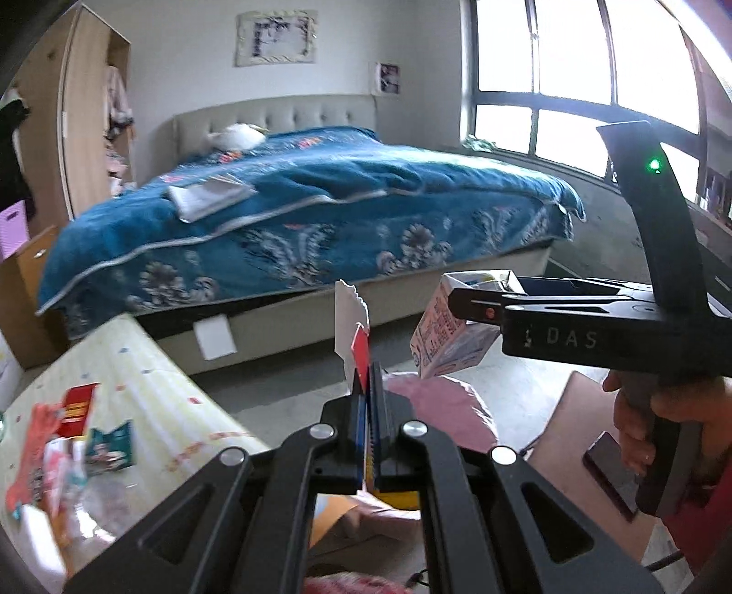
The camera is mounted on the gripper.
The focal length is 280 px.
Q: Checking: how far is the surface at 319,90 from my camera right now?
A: Approx. 195.7 cm.
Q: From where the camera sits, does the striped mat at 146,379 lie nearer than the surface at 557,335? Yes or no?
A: No.
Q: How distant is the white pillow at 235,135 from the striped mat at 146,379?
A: Approx. 186.6 cm.
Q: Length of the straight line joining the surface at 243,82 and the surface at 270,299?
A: Approx. 228.5 cm.
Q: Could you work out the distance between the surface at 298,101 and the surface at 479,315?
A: Approx. 251.4 cm.
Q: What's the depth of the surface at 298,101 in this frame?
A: Approx. 184.5 cm.
